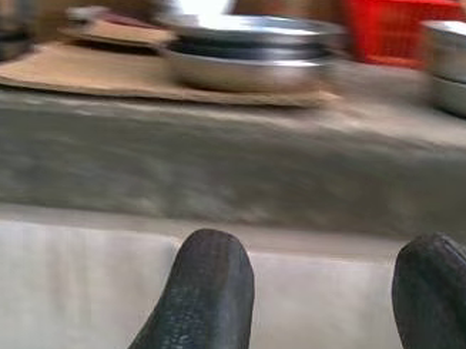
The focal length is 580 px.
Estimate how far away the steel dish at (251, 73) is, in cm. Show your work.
Actual span: about 12.9 cm
Opposite edges: (172, 68), (325, 78)
Span in pixels = sqrt((325 - 172)^2 + (78 - 68)^2) = 153 px
Distance from the camera = focal length * actual span / span in pixels = 580 * 12.9 / 153 = 48.9 cm
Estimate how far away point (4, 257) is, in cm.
48.0
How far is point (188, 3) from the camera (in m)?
0.817
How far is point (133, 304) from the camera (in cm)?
49.3
